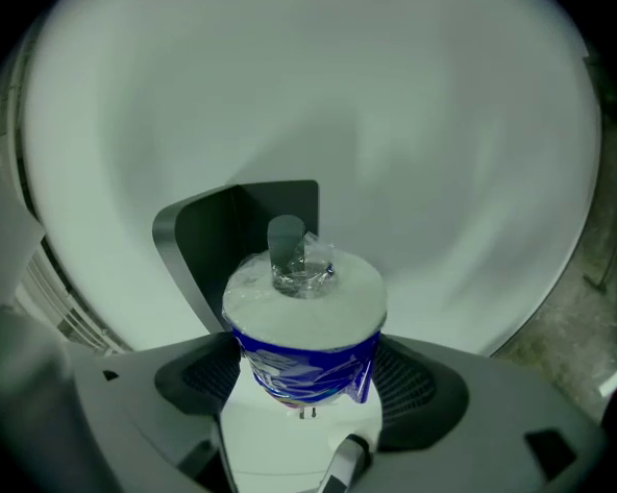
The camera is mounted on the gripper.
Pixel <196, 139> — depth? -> 4.7 in.
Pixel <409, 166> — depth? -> 5.0 in.
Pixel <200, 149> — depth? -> 4.9 in.
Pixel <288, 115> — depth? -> 4.4 in.
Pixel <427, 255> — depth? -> 6.8 in.
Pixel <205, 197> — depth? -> 4.0 in.
